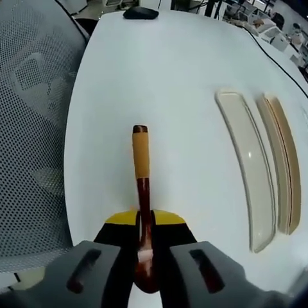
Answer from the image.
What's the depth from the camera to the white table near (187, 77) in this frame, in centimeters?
17.1
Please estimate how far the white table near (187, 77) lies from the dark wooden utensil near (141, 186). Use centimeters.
16.0
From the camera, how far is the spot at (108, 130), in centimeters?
14.3
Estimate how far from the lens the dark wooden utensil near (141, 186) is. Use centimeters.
12.3
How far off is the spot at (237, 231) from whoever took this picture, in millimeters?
123
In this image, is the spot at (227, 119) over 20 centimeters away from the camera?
No
